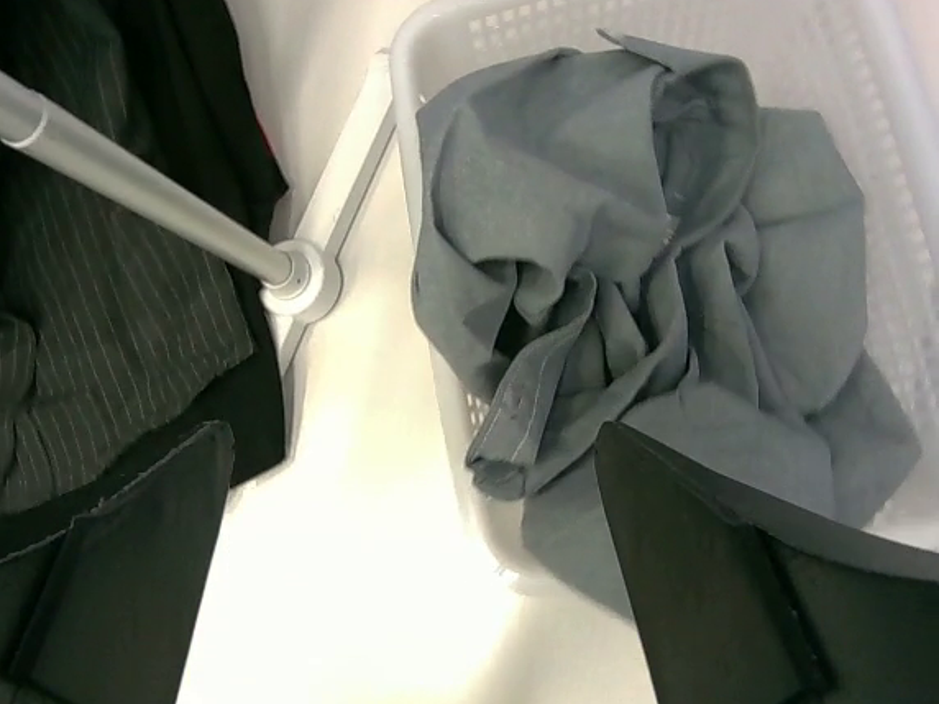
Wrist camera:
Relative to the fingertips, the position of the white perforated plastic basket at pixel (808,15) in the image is higher.
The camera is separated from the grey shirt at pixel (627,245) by 31.1cm.
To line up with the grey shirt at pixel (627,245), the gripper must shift right.
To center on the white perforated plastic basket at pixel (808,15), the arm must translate right.
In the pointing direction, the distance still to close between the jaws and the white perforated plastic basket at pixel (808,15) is 30.4cm.
